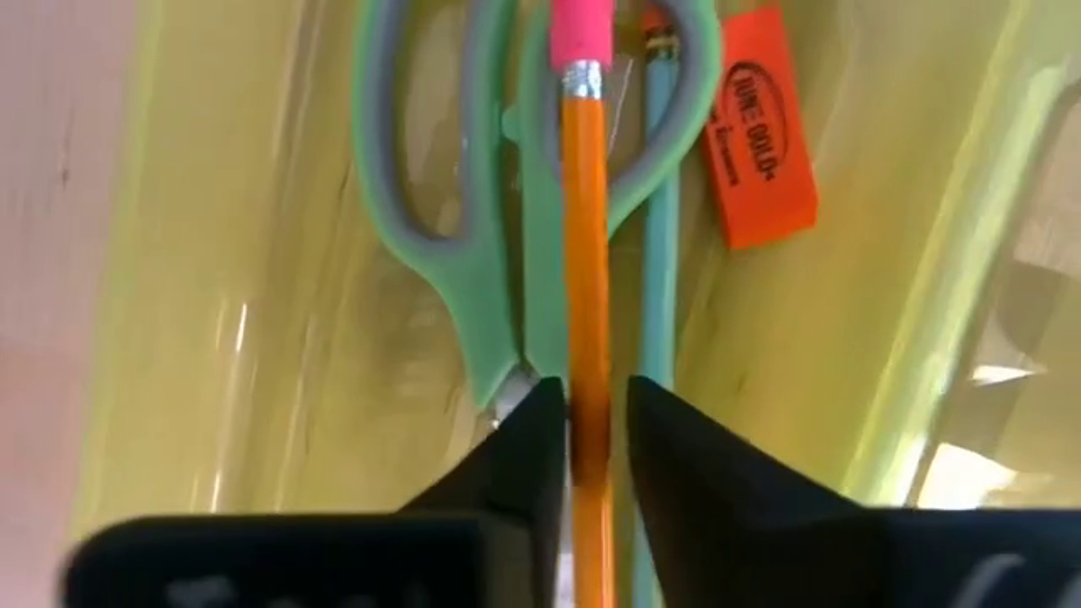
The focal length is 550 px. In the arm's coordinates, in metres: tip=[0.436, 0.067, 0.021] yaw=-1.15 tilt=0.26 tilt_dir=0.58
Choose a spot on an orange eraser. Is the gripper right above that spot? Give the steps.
Orange eraser: at (755, 144)
Spot straight below the gripper: (599, 401)
Error right in the image ≈ 0.034 m
Error up in the image ≈ 0.053 m
Image right, in the arm's axes = (cos(yaw), sin(yaw)) = (cos(-1.15), sin(-1.15)) = (0.408, -0.913)
Image up, in the arm's axes = (-sin(yaw), cos(yaw)) = (0.913, 0.408)
Move = error right × image right + error up × image up = 0.034 × (0.408, -0.913) + 0.053 × (0.913, 0.408) = (0.062, -0.009) m
New position = tip + move = (0.436, 0.067) + (0.062, -0.009) = (0.498, 0.058) m
Distance to move = √(0.062² + (-0.009)²) = 0.063 m
Lined up (within 0.02 m)? 0.063 ≥ 0.02, so no
